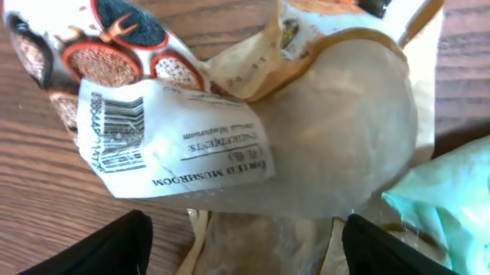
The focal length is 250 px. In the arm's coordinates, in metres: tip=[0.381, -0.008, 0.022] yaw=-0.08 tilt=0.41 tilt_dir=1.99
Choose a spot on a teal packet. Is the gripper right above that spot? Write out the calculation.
Teal packet: pixel (439, 195)
Spot straight below the gripper: (256, 200)
Error right in the picture: about 0.070 m
Error up in the picture: about 0.014 m
Picture right, in the arm's axes = (cos(yaw), sin(yaw)) = (cos(-0.08), sin(-0.08)) = (0.997, -0.080)
Picture up, in the arm's axes = (-sin(yaw), cos(yaw)) = (0.080, 0.997)
Move = error right * picture right + error up * picture up = 0.070 * (0.997, -0.080) + 0.014 * (0.080, 0.997) = (0.071, 0.008) m
Goal = tip + move = (0.381, -0.008) + (0.071, 0.008) = (0.452, 0.000) m
Distance to move = sqrt(0.071^2 + 0.008^2) = 0.071 m
Lined up (within 0.02 m)? 0.071 >= 0.02, so no
